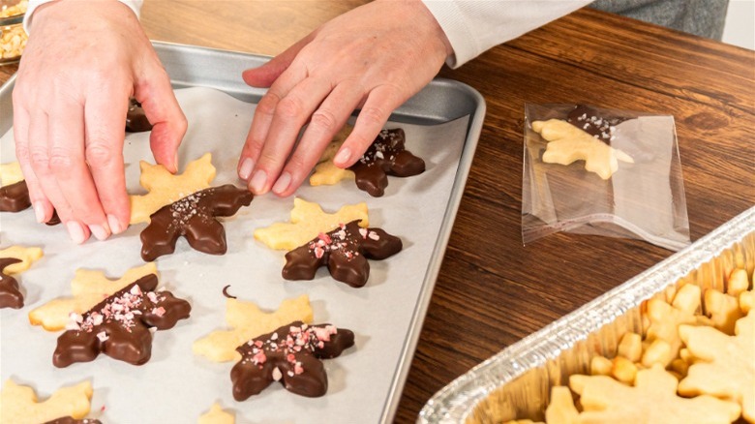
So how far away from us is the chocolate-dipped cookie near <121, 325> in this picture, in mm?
about 643 mm
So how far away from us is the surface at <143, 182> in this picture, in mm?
about 738 mm
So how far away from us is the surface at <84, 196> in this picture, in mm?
about 689 mm
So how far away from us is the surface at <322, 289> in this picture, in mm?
about 678 mm
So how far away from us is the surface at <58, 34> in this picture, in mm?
about 719 mm
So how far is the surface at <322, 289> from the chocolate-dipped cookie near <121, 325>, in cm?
about 11.0 cm
